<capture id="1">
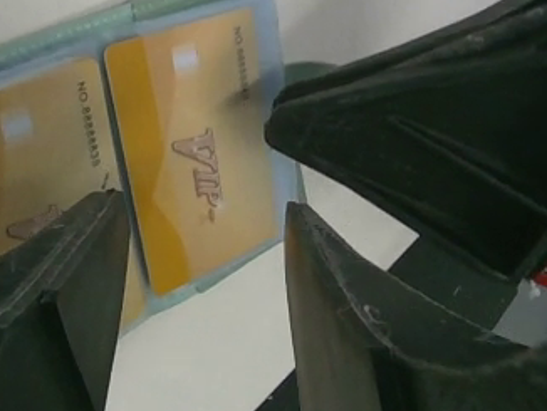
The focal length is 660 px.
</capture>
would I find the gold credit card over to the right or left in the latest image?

left

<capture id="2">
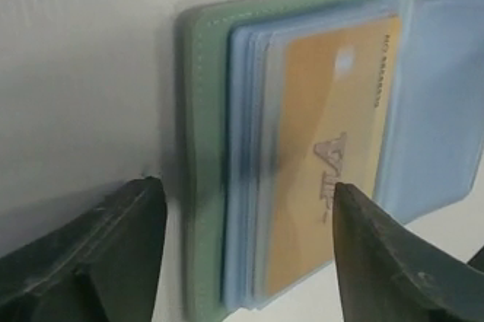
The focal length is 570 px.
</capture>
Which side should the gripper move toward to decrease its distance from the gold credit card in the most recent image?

right

